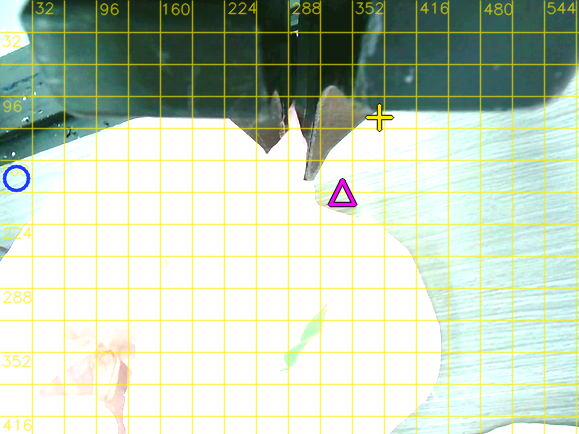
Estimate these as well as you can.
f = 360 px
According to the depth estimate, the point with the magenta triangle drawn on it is 33.9 centimetres from the camera.
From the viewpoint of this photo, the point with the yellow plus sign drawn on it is 33.6 centimetres away.
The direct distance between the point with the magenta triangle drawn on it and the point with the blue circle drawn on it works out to 41.3 centimetres.
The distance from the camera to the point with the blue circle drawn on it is 44.9 centimetres.
